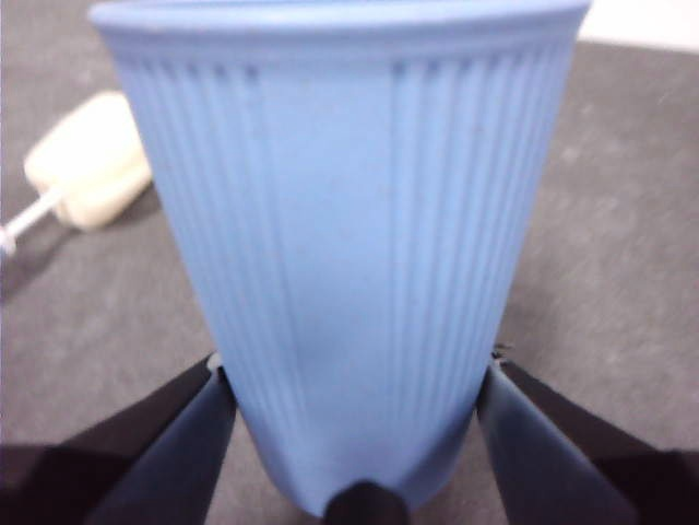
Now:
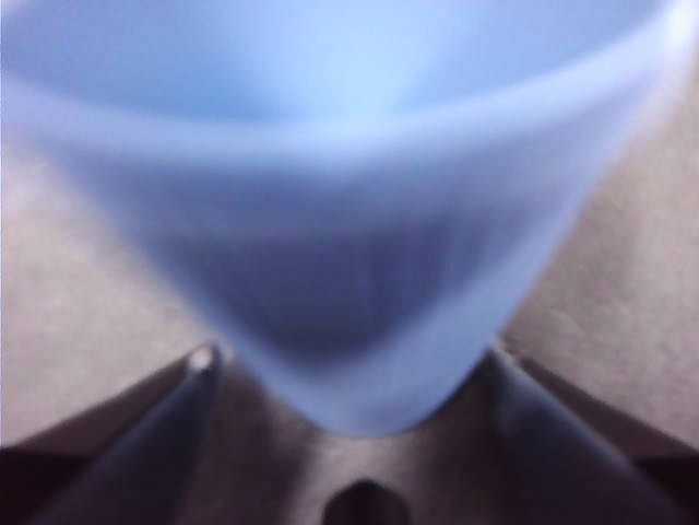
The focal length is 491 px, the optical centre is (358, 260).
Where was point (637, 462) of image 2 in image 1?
on the gripper
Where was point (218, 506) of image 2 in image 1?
on the gripper
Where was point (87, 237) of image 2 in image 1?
[163, 351]
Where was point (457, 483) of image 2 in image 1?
[451, 506]
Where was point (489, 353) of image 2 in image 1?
on the gripper
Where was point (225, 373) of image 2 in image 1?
on the gripper
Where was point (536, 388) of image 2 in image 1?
on the gripper
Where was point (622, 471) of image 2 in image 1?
on the gripper
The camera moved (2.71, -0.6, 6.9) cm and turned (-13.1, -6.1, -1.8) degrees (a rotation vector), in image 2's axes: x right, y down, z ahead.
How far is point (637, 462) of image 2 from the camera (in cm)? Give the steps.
Match in image 1: it moves with the camera, so can't triangulate
Depth ~ 6.4 cm
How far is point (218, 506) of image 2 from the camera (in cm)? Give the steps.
Match in image 1: it moves with the camera, so can't triangulate
Depth ~ 11.6 cm
